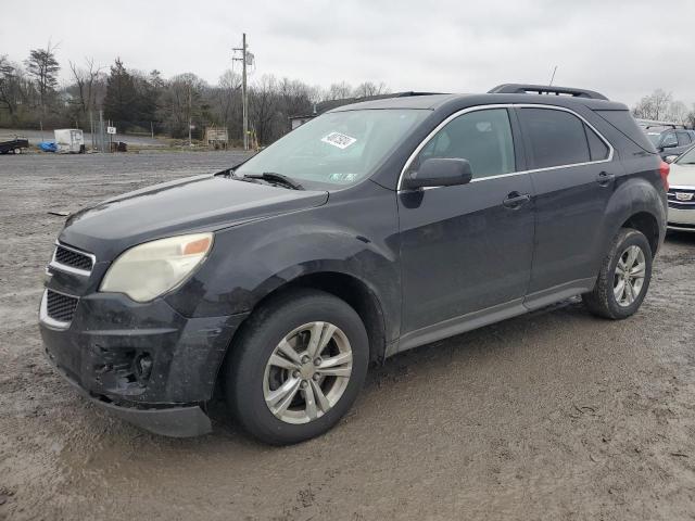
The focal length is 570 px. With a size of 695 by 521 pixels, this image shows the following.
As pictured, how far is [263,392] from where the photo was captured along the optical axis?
2814 mm

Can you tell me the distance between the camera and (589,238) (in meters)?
4.34

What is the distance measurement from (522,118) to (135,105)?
7889 centimetres

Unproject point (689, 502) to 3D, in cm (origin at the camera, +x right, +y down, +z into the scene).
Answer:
(152, 108, 256)

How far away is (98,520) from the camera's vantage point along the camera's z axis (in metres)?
2.43

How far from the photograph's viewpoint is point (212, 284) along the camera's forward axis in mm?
2631

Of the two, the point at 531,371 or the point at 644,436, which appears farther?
the point at 531,371

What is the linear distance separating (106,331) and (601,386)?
9.73 ft

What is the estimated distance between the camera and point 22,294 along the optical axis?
5410mm

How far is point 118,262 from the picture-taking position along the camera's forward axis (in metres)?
2.67

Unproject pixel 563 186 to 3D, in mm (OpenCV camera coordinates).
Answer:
(1546, -533, 4109)

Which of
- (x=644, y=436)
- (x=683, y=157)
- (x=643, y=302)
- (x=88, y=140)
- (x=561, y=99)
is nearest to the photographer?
(x=644, y=436)

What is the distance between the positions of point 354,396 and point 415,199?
3.87 feet

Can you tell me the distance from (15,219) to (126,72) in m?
75.8

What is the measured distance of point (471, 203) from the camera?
3.57m

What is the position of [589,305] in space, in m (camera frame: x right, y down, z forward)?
(2.04, 0.38, 4.84)

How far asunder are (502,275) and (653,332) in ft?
5.70

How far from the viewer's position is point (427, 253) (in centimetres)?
337

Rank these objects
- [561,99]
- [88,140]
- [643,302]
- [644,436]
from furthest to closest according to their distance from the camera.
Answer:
[88,140] → [643,302] → [561,99] → [644,436]

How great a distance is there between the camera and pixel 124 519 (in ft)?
7.98

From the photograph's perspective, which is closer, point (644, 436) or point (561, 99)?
point (644, 436)

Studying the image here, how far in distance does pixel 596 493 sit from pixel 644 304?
3294 mm

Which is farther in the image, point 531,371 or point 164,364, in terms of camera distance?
point 531,371
